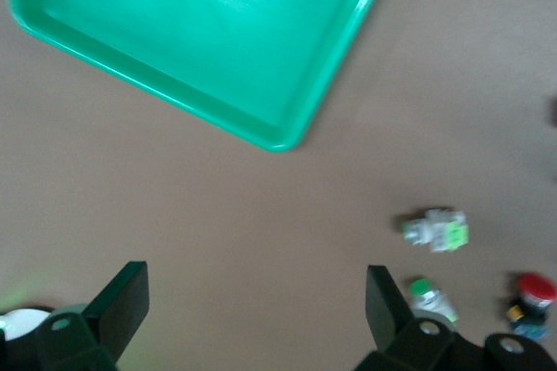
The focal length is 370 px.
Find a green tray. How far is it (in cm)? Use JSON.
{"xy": [288, 136], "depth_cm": 39.1}
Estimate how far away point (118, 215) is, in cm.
49.4
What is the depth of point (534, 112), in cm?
37.2
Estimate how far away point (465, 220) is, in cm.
42.7
